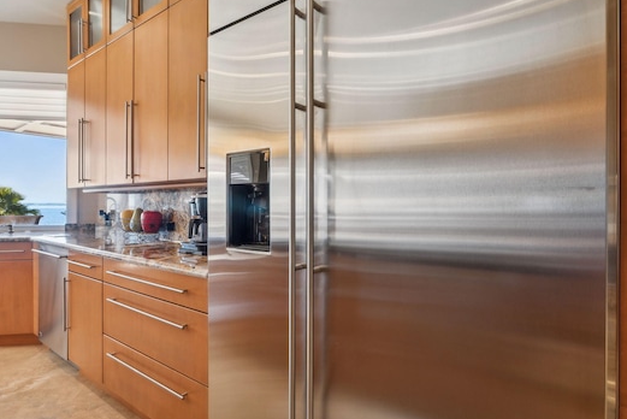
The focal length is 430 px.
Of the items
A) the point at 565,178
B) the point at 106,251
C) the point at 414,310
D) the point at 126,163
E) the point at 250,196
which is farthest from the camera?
the point at 126,163

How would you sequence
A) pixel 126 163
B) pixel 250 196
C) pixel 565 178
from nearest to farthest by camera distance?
pixel 565 178 → pixel 250 196 → pixel 126 163

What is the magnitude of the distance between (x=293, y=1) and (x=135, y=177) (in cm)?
186

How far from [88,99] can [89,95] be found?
3 centimetres

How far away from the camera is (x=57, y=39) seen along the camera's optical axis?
3842 millimetres

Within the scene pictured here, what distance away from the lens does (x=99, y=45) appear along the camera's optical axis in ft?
10.3

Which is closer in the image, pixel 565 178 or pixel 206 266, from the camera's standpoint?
pixel 565 178

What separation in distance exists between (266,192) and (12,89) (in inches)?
148

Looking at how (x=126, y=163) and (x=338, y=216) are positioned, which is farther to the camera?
(x=126, y=163)

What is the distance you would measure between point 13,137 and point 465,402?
474 cm

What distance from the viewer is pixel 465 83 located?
987 millimetres

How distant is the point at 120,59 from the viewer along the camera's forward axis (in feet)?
9.49

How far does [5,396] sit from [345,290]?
261 cm

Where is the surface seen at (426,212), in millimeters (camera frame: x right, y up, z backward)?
(273, -8, -1046)

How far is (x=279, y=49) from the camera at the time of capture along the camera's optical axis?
1.40 meters

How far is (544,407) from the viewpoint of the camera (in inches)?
34.7

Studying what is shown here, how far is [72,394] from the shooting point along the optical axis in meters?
2.62

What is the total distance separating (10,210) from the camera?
13.7 feet

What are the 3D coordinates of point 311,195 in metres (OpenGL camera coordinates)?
(-0.01, 0.04, -1.25)

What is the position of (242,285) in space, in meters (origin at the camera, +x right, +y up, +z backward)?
(-0.25, -0.27, -1.52)

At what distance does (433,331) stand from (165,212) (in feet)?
8.50

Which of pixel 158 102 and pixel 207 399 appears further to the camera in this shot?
pixel 158 102

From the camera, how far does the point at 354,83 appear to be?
118cm
